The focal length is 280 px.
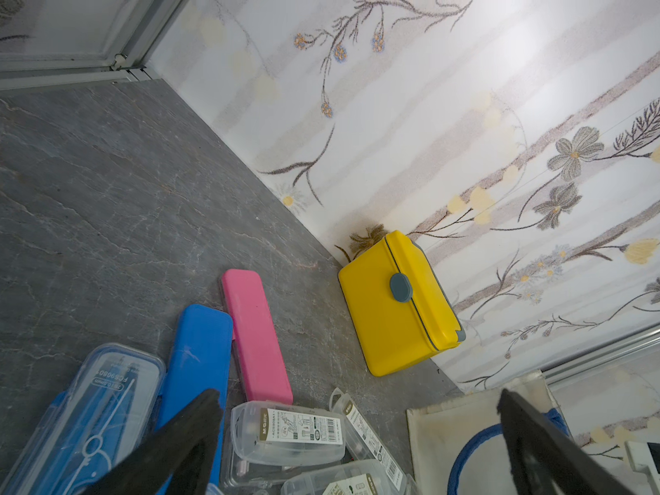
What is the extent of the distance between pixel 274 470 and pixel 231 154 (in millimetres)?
419

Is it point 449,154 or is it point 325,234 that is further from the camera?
point 325,234

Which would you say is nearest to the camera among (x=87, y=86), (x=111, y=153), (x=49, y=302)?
(x=49, y=302)

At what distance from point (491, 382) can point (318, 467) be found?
2.586ft

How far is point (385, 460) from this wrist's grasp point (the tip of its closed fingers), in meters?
0.322

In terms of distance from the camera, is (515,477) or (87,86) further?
(87,86)

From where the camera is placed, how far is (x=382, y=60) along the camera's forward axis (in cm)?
44.1

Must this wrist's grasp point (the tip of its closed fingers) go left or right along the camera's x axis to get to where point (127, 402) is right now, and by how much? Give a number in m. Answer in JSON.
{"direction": "left", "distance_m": 0.147}

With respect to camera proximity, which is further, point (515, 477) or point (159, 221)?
point (159, 221)

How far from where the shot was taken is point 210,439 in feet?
0.318

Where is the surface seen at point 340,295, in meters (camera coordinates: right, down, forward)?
(0.024, 0.086, 0.533)

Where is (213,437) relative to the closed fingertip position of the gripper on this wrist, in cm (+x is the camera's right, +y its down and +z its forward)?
(-4.9, 1.0, 0.3)

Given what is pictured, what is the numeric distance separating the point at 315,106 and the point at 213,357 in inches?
15.72

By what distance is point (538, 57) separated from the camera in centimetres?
41.6

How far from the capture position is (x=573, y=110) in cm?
45.0

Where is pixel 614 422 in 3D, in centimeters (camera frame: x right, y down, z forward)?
(72.7, 41.9, 63.0)

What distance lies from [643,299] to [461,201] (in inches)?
23.17

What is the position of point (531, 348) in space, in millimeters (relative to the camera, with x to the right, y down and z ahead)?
(587, 275, 746)

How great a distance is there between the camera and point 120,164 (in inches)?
12.44

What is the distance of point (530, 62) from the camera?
0.421 metres

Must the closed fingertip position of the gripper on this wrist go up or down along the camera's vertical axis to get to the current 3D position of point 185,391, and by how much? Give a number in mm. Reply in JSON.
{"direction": "down", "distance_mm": 58}

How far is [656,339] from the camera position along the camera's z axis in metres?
0.648

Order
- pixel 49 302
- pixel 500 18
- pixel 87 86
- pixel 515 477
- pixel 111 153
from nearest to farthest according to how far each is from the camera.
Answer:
pixel 515 477
pixel 49 302
pixel 111 153
pixel 87 86
pixel 500 18

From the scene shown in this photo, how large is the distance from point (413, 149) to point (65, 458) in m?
0.537

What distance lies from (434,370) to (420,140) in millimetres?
543

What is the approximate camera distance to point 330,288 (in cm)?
51.6

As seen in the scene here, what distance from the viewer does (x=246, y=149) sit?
0.527 metres
